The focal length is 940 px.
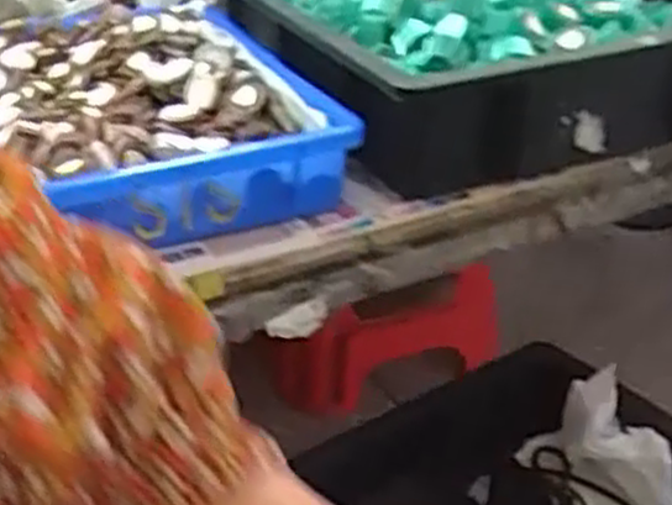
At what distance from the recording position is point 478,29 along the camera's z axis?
744 mm

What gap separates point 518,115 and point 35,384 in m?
0.536

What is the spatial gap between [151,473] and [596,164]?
576mm

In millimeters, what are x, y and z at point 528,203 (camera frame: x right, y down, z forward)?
(138, -35, 715)

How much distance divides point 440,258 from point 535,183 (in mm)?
89

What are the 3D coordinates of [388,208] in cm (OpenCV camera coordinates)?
(3.5, -3.0, 66.2)

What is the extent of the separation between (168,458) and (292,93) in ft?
1.670

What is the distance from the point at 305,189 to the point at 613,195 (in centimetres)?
26.3

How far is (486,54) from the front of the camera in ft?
2.281

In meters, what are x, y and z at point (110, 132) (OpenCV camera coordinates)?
(-0.158, -0.084, 0.655)

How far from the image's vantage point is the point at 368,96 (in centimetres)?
72.3

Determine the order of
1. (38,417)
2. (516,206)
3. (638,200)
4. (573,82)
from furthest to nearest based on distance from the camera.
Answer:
(638,200) → (516,206) → (573,82) → (38,417)

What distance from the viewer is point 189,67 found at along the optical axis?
2.441 ft

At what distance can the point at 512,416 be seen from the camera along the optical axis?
814 mm

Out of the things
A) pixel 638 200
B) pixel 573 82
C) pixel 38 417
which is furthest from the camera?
pixel 638 200

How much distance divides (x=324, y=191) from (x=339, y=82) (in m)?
0.099

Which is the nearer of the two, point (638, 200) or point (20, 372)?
point (20, 372)

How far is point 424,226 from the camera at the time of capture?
26.50 inches

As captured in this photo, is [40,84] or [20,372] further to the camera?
[40,84]

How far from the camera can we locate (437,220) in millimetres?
679

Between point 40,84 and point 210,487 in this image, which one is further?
point 40,84

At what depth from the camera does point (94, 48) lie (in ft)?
2.611

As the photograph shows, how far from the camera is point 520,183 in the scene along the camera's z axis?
69.0cm
